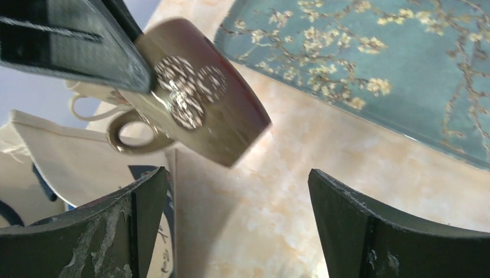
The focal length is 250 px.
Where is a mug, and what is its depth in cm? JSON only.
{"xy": [201, 110], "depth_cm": 13.7}
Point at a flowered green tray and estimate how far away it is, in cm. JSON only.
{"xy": [386, 57], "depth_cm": 28.2}
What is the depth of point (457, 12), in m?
0.256
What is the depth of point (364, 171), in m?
0.268
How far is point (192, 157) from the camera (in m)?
0.412
